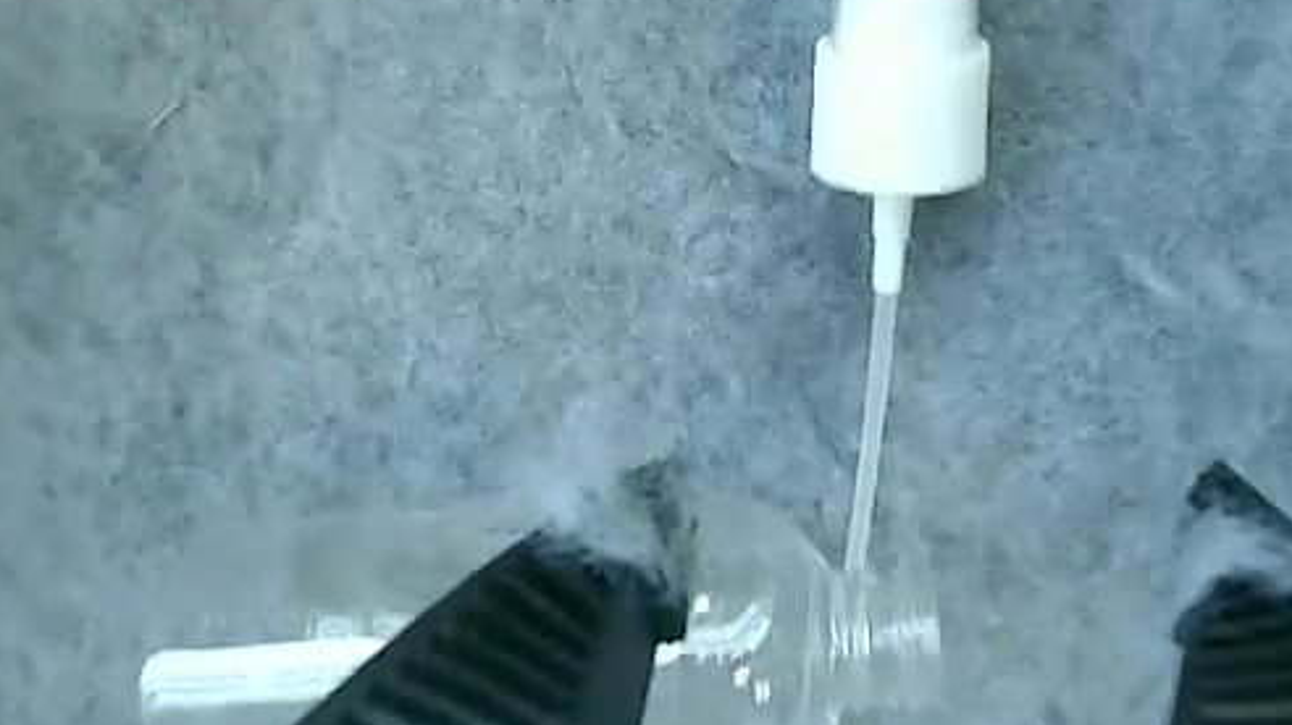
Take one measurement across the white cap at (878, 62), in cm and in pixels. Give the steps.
Physical size ≈ 2.1 cm
Edges: (817, 60), (987, 66)
Apparent size = √((987 − 817)² + (66 − 60)²) = 170 px
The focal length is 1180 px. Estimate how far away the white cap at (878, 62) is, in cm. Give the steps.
Distance from the camera = focal length × physical size / apparent size = 1180 × 2.1 / 170 = 14.6 cm
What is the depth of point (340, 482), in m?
0.197
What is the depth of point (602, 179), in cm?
17.5
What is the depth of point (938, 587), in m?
0.184
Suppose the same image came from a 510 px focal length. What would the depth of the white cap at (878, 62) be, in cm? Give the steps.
Distance from the camera = focal length × physical size / apparent size = 510 × 2.1 / 170 = 6.3 cm
